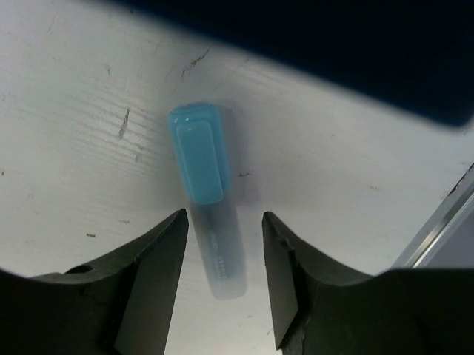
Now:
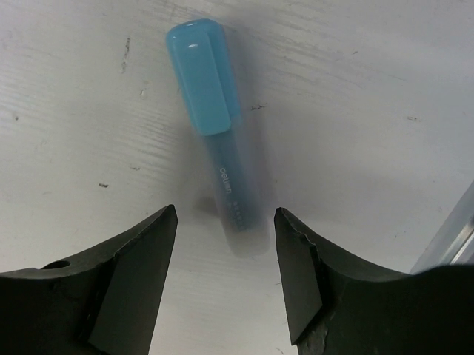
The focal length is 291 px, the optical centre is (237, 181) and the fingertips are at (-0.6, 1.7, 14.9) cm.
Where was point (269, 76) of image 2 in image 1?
[258, 149]
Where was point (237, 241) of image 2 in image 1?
[219, 287]
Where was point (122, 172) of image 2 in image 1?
[111, 224]
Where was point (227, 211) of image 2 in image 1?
[212, 265]
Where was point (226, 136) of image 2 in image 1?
[217, 204]
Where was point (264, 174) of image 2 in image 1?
[246, 230]
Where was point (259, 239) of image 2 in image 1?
[239, 286]
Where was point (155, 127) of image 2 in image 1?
[147, 187]
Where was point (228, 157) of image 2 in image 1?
[217, 221]
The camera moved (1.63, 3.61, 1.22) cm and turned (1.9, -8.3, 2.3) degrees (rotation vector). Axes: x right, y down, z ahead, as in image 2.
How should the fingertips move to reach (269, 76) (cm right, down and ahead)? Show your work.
In image 1: (258, 149)
Lens distortion: small
With the camera's turn undone = (258, 149) rotated by (-1.9, 8.3, -2.3) degrees = (300, 156)
Shift in y = 156 - 76 = 80 px
Pixels from centre = 156 - 181 = -25 px
Depth = (focal length · move down - pixels from centre · move ahead) / shift = (291 · 3.61 - (-25) · 1.22) / 80 = (1050.51 - (-30.5)) / 80 = 1081.01 / 80 = 13.5 cm
Right of the camera = (x - centre x) · depth / focal length = (269 - 237) · 13.5 / 291 = 1.5 cm
Down from the camera = (y - centre y) · depth / focal length = (76 - 181) · 13.5 / 291 = -4.9 cm
From the fingertips = (right, down, depth) - fingertips = (1.5, -4.9, 13.5) - (-0.6, 1.7, 14.9) = (2.1, -6.6, -1.4) cm
Would the fingertips close on that exact spot? no
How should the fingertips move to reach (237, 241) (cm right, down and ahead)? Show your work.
In image 1: (219, 287)
Lens distortion: small
With the camera's turn undone = (219, 287) rotated by (-1.9, 8.3, -2.3) degrees = (266, 298)
Shift in y = 298 - 241 = 57 px
Pixels from centre = 298 - 181 = 117 px
Depth = (focal length · move down - pixels from centre · move ahead) / shift = (291 · 3.61 - 117 · 1.22) / 57 = (1050.51 - 142.74) / 57 = 907.77 / 57 = 15.9 cm
Right of the camera = (x - centre x) · depth / focal length = (237 - 237) · 15.9 / 291 = 0.0 cm
Down from the camera = (y - centre y) · depth / focal length = (241 - 181) · 15.9 / 291 = 3.3 cm
From the fingertips = (right, down, depth) - fingertips = (0.0, 3.3, 15.9) - (-0.6, 1.7, 14.9) = (0.6, 1.6, 1.0) cm
Would the fingertips close on that exact spot? maybe
